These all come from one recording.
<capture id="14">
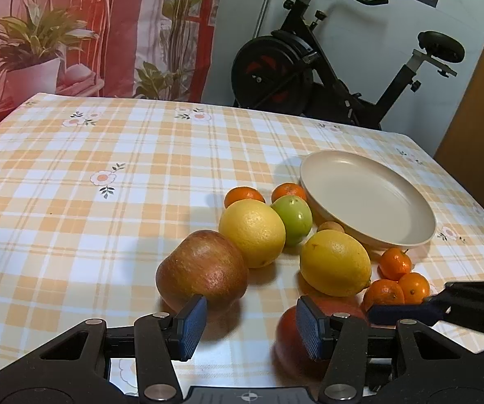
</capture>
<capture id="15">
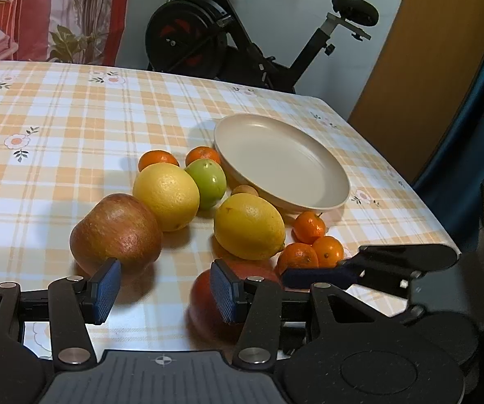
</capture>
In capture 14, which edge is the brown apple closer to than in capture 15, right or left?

right

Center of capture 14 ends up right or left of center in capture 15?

left

